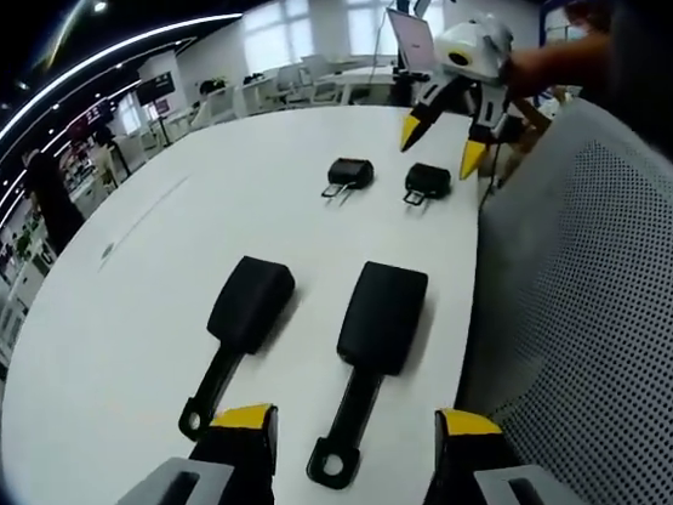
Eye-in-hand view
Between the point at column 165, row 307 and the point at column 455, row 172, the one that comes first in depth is the point at column 165, row 307.
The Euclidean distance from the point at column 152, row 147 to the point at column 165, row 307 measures 4088 millimeters.
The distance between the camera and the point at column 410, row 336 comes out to 156 millimeters.
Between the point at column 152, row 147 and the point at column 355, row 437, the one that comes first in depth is the point at column 355, row 437.
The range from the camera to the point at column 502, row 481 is 37 millimeters.
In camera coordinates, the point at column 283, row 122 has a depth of 641 millimeters.
